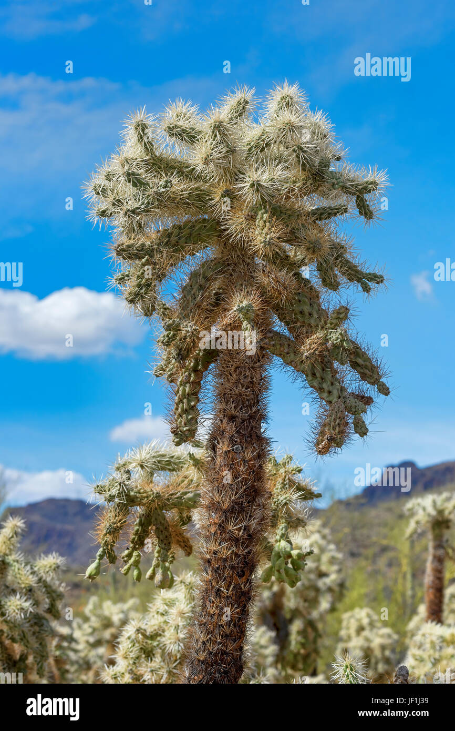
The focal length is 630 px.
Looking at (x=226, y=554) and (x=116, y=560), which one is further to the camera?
(x=116, y=560)

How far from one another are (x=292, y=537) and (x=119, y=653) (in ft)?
8.20

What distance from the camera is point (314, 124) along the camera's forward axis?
419cm

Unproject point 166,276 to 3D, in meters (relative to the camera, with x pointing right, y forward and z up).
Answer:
(-0.40, 4.11, 0.59)

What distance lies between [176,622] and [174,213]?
3.89 m

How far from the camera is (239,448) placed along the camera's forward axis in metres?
3.82

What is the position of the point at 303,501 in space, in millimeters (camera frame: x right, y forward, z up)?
(571, 4668, -1014)

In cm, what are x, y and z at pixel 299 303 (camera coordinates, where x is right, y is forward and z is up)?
(46, 401, 40)

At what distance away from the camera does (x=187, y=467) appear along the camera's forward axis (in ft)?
15.8

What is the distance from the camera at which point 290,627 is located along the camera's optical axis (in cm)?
1257

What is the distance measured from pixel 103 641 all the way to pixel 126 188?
404 inches

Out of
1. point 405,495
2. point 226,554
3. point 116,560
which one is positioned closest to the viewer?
point 226,554

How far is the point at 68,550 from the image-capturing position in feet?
138

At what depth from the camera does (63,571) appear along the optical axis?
29.9 ft

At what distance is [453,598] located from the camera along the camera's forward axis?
46.0 ft

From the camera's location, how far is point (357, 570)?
25.9 m

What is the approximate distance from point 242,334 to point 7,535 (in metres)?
5.78

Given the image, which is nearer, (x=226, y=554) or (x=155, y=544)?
(x=226, y=554)

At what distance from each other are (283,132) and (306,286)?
980 mm

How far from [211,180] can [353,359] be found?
4.88 ft

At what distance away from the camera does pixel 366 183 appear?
4.21m

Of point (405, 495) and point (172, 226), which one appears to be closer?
point (172, 226)

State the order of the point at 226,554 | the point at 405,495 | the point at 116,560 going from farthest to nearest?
the point at 405,495 → the point at 116,560 → the point at 226,554
